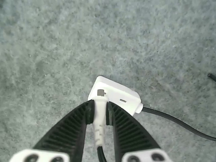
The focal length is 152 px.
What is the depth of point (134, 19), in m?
0.144
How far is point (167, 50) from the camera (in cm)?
15.5
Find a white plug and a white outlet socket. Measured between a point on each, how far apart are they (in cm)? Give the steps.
White plug: pixel (98, 129), depth ≈ 11.9 cm
White outlet socket: pixel (118, 95), depth ≈ 15.0 cm
Offset in the image plane ≈ 3.0 cm
Depth offset = 15.0 − 11.9 = 3.1 cm
Total distance = √(offset in the image plane² + depth offset²) = √(3.0² + 3.1²) = 4.3 cm
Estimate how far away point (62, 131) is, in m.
0.089
